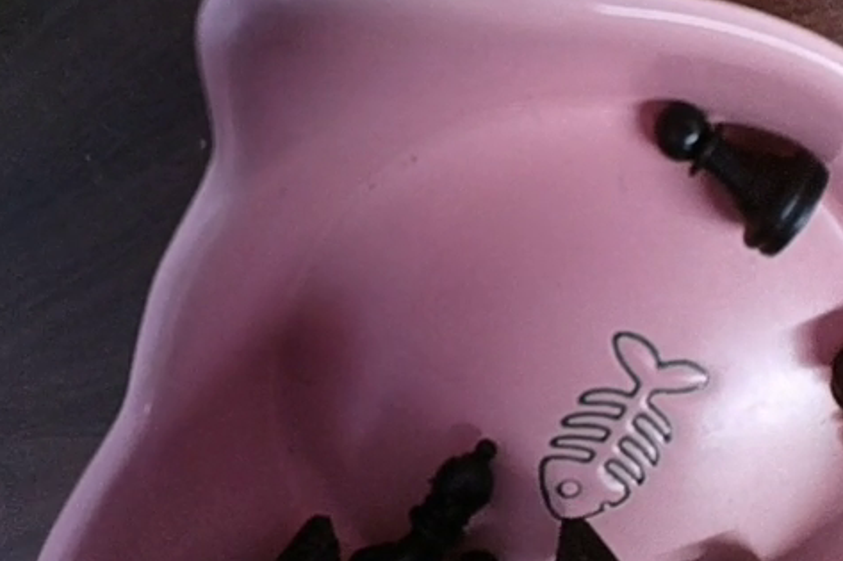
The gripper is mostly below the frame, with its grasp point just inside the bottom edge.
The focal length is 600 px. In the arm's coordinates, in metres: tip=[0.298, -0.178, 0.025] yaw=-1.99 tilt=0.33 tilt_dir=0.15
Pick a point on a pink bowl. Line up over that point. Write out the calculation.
Pink bowl: at (439, 241)
Going straight down, the gripper lands at: (449, 547)
Error right in the picture ≈ -0.002 m
Error up in the picture ≈ 0.052 m
Picture right, in the arm's axes = (cos(yaw), sin(yaw)) = (cos(-1.99), sin(-1.99)) = (-0.407, -0.913)
Picture up, in the arm's axes = (-sin(yaw), cos(yaw)) = (0.913, -0.407)
Move = error right × picture right + error up × picture up = -0.002 × (-0.407, -0.913) + 0.052 × (0.913, -0.407) = (0.048, -0.019) m
New position = tip + move = (0.298, -0.178) + (0.048, -0.019) = (0.346, -0.197) m
Length of the move = √(0.048² + (-0.019)²) = 0.052 m
Lined up to begin with (within 0.02 m)? 0.052 ≥ 0.02, so no
